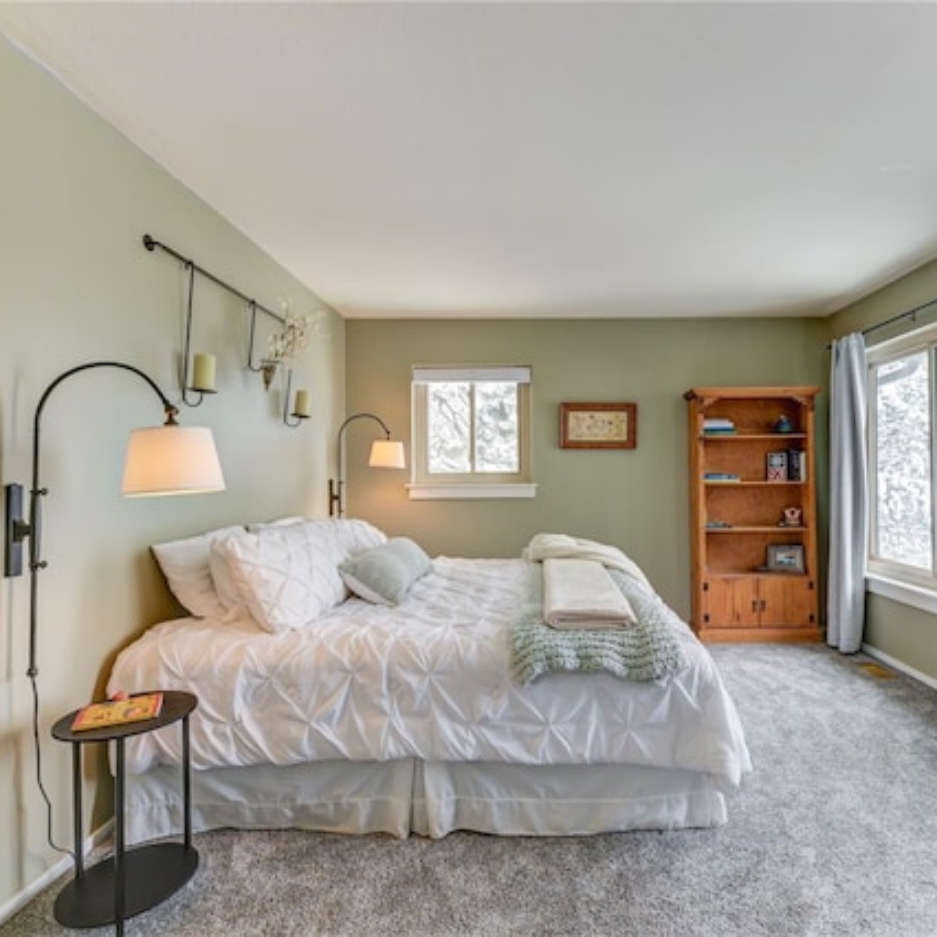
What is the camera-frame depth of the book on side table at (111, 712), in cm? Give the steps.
Opposite edges: (73, 720), (163, 705)
Real span parallel to the image plane ≈ 24.9 cm
Span in pixels = √((163 − 73)² + (720 − 705)²) = 91 px
Focal length ≈ 580 px
Depth = focal length × real span / span in pixels = 580 × 24.9 / 91 = 158.7 cm
